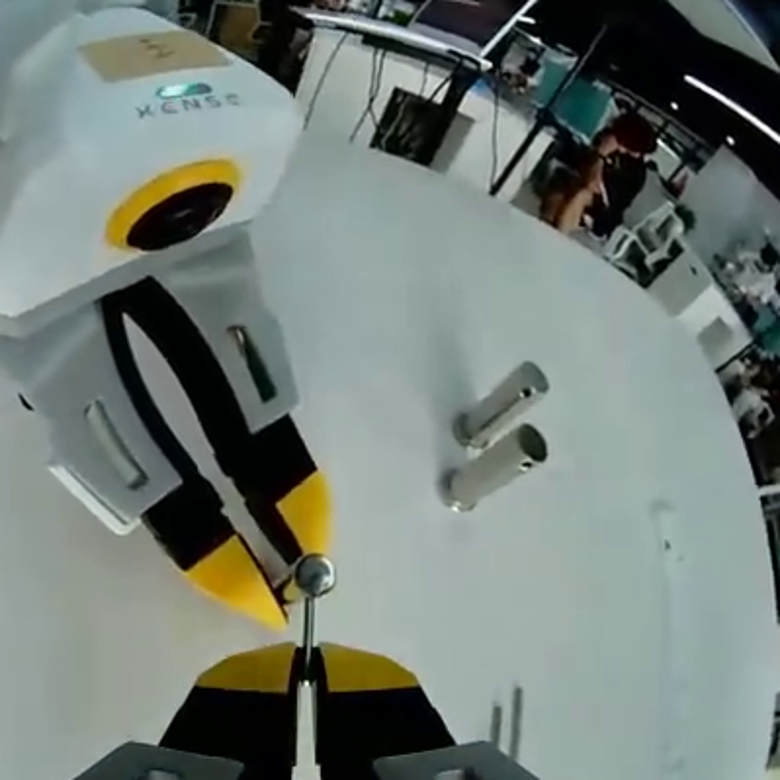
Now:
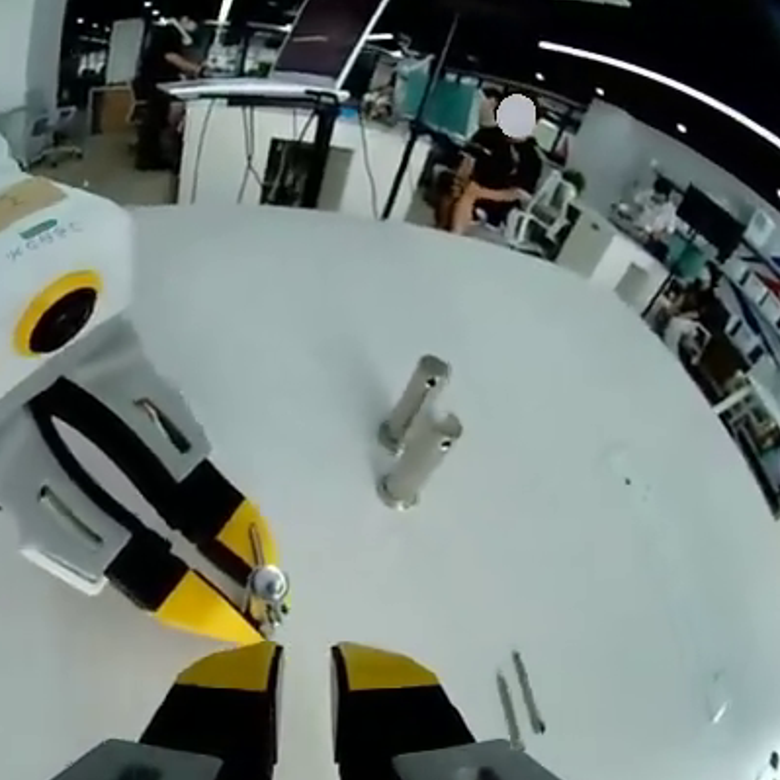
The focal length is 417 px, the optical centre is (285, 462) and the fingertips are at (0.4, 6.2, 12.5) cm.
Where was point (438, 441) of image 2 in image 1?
[520, 459]
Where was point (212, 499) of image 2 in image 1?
[282, 461]
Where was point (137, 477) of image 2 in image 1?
[207, 417]
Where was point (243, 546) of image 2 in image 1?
[299, 523]
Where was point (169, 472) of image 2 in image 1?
[244, 419]
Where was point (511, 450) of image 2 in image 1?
[574, 479]
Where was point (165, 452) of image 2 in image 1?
[245, 395]
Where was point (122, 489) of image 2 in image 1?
[185, 426]
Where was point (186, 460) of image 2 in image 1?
[267, 410]
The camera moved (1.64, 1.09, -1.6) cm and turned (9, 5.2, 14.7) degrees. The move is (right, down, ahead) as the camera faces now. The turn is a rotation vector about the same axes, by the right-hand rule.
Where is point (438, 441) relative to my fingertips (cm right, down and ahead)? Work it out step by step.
Match in image 1: (520, 459)
Lens distortion: too large to triangulate
Depth by eye ~ 18.7 cm
Right of the camera ~ 7.2 cm
Down from the camera ~ -1.0 cm
Offset = (right, down, depth) - fingertips = (7.2, -1.0, 18.7) - (0.4, 6.2, 12.5) = (6.8, -7.2, 6.2) cm
Between the fingers? no
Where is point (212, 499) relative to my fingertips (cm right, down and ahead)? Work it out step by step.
Match in image 1: (282, 461)
Lens distortion: small
Corrected for the turn = (282, 461) rotated by (-9, -5.2, -14.7) degrees = (252, 532)
Parallax in x = 252 - 212 = 40 px
Pixels from centre = 252 - 285 = -33 px
Depth = (focal length * move right - pixels from centre * move ahead) / parallax = (417 * 1.64 - (-33) * (-1.6)) / 40 = (683.88 - 52.8) / 40 = 631.08 / 40 = 15.8 cm
Right of the camera = (x - centre x) * depth / focal length = (212 - 285) * 15.8 / 417 = -2.8 cm
Down from the camera = (y - centre y) * depth / focal length = (499 - 462) * 15.8 / 417 = 1.4 cm
Offset = (right, down, depth) - fingertips = (-2.8, 1.4, 15.8) - (0.4, 6.2, 12.5) = (-3.2, -4.8, 3.3) cm
Between the fingers? no
